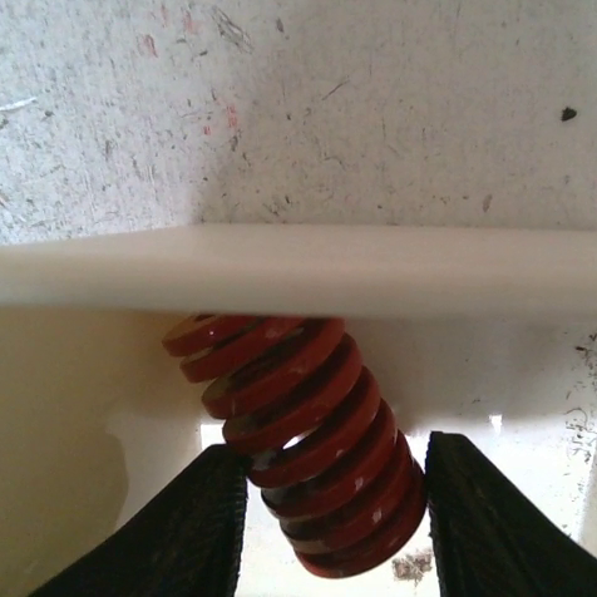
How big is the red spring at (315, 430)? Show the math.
Physical size ≈ 5.1 cm
Edges: (243, 316), (393, 553)
Apparent size = √((393 − 243)² + (553 − 316)²) = 280 px
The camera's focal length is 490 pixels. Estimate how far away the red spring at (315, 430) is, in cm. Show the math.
Depth = focal length × physical size / apparent size = 490 × 5.1 / 280 = 8.9 cm
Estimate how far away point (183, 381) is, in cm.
11.0
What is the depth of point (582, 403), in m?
0.109
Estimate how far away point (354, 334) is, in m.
0.106
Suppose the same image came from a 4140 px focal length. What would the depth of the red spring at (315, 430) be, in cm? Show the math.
Depth = focal length × physical size / apparent size = 4140 × 5.1 / 280 = 75.4 cm
